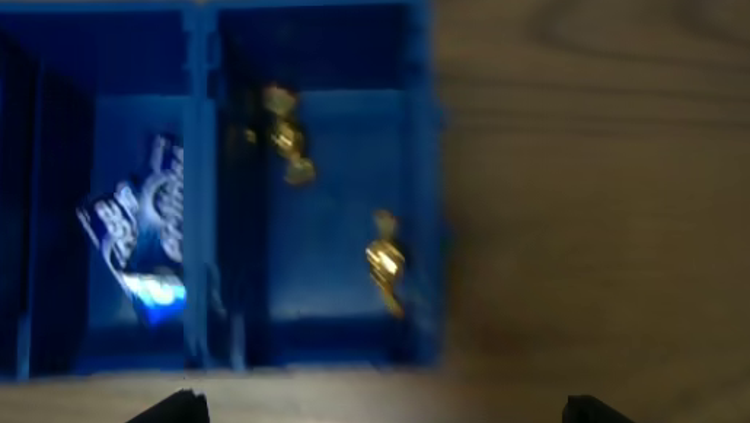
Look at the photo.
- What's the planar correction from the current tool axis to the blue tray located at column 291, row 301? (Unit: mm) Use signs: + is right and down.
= -59, 80
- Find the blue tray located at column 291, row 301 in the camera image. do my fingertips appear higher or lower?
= lower
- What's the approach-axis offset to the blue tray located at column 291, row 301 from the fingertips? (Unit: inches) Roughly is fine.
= 6
